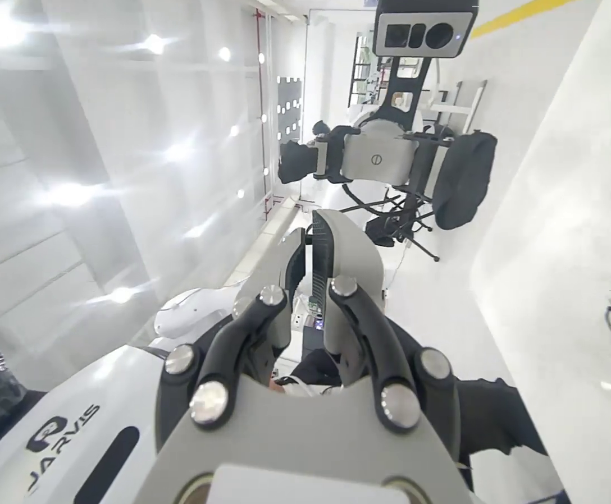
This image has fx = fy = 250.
### Depth of the point at column 276, row 3 from the viewer?
[A] 3.1 m
[B] 5.0 m
B

### How far away from the viewer does the point at column 527, row 165 sit?
[A] 0.4 m
[B] 0.8 m
[C] 0.2 m
[D] 0.1 m
A

### Tell me the distance from the viewpoint to the point at column 482, row 279.
[A] 0.5 m
[B] 0.3 m
A

### Depth-wise, the point at column 349, row 72 or the point at column 113, row 293: which comes first?
[A] the point at column 349, row 72
[B] the point at column 113, row 293
B

